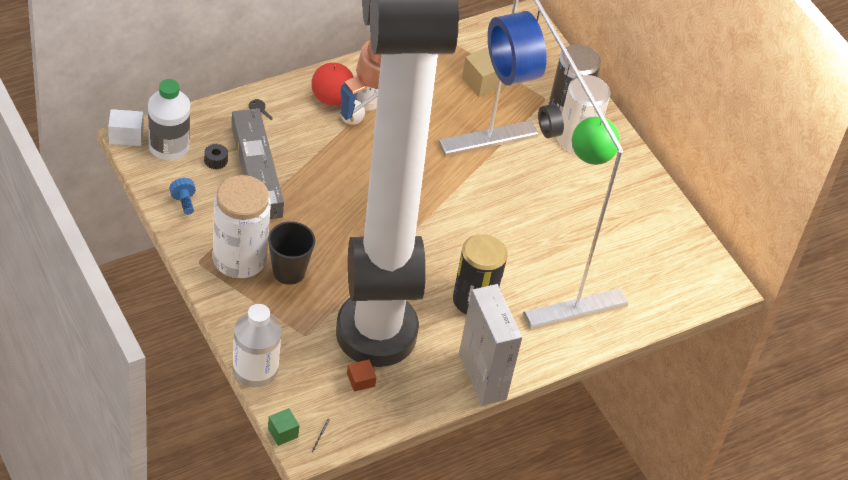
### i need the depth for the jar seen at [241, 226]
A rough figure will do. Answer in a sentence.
I'd estimate 2.7 m.

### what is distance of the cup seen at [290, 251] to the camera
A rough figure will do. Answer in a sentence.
The depth is 2.8 m.

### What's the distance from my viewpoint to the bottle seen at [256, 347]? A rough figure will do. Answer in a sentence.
Its depth is about 2.6 m.

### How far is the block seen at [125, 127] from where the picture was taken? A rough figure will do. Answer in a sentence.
It's 2.9 m away.

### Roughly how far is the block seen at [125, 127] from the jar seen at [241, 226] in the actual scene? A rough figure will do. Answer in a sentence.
That's roughly 0.3 m.

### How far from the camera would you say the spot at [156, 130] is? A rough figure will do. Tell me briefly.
Roughly 2.9 m.

